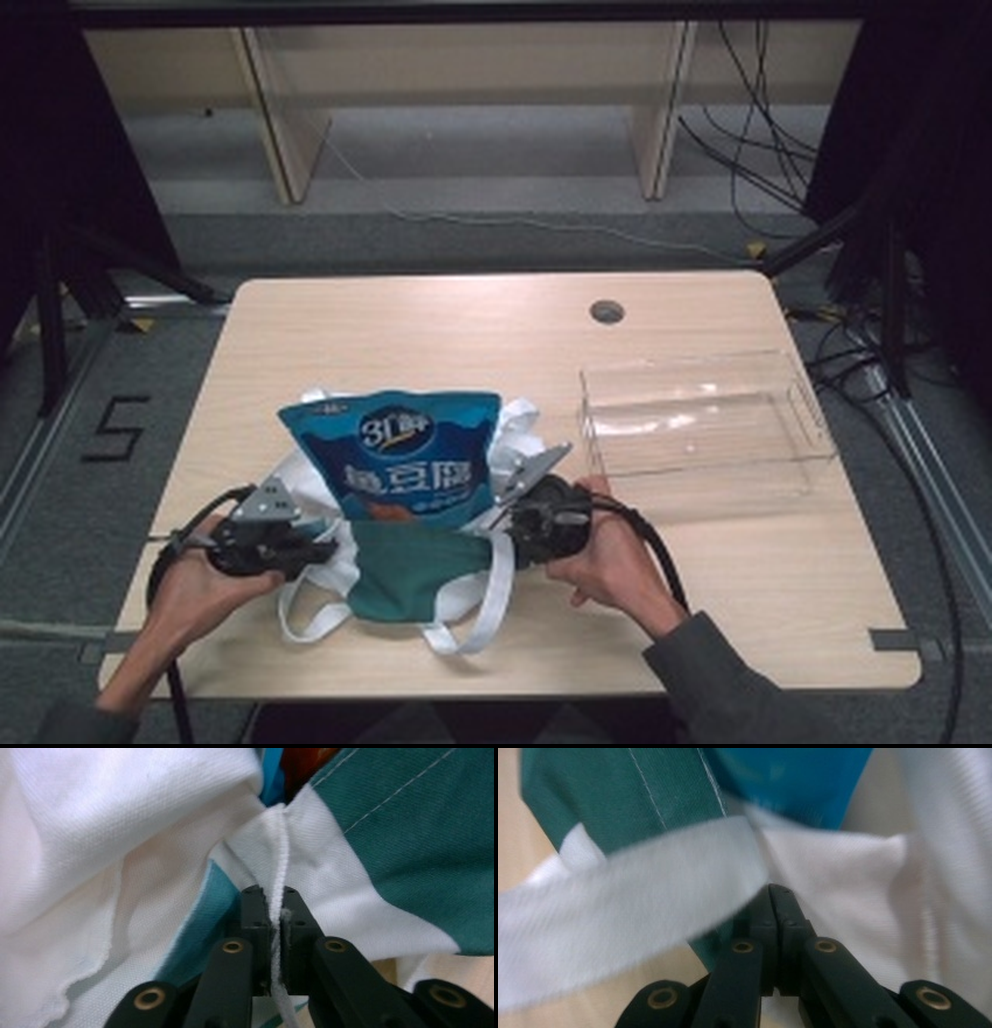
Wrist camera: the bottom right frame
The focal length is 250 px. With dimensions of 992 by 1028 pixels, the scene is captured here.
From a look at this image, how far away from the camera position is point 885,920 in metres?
0.11

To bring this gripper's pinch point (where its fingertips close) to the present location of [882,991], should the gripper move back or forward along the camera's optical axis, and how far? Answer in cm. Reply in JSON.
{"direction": "back", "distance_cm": 5.9}

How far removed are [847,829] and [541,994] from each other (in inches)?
6.21

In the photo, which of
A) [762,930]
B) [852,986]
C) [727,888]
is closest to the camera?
[852,986]

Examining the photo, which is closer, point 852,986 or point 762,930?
point 852,986

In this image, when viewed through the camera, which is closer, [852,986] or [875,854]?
[852,986]

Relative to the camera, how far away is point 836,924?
111mm

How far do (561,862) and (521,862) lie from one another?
0.128 ft

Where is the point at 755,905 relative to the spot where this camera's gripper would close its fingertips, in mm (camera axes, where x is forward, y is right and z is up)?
(-20, -5, 0)

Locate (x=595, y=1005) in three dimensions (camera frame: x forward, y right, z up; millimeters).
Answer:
(122, -72, -57)

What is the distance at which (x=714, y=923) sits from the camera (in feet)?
0.32

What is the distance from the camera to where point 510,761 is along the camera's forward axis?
0.541 feet

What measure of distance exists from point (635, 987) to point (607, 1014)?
0.066 feet

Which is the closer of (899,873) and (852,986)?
(852,986)

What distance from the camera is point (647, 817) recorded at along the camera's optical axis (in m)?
0.10

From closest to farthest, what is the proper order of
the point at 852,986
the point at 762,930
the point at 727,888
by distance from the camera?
the point at 852,986
the point at 762,930
the point at 727,888

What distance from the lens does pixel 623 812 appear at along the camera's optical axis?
109 mm

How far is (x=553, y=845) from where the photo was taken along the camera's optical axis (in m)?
0.13

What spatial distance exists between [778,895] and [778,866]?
0.03 metres

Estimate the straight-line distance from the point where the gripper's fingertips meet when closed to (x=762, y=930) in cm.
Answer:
3.5

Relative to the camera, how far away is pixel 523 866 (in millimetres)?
144

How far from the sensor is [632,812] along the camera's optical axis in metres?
0.11

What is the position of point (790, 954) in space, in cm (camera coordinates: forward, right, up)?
(7.8, 1.4, -2.0)

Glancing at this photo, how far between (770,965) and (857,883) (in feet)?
0.20

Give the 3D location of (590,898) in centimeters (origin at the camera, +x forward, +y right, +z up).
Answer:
(9.7, -5.9, -0.4)

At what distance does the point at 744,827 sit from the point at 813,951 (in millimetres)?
65

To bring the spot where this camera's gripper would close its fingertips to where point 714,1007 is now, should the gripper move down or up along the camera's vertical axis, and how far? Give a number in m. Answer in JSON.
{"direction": "down", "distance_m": 0.017}
